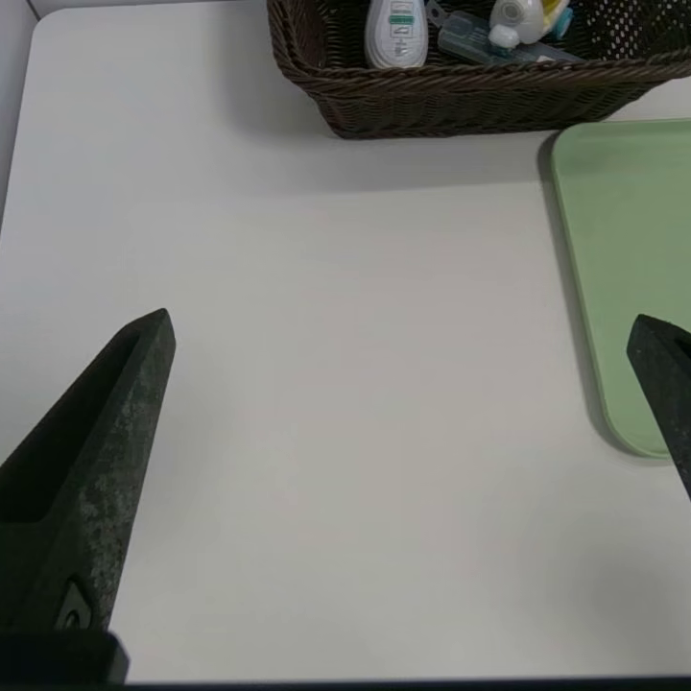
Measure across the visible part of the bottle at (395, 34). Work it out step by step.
True size ≈ 4.6 cm
Opposite edges: (367, 34), (427, 34)
Apparent size = 427 - 367 = 60 px
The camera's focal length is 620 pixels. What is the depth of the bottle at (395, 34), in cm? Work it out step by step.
Depth = focal length × true size / apparent size = 620 × 4.6 / 60 = 47.5 cm
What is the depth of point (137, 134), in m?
0.508
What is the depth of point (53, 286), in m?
0.458
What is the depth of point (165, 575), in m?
0.383
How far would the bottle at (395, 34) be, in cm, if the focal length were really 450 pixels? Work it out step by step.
Depth = focal length × true size / apparent size = 450 × 4.6 / 60 = 34.5 cm
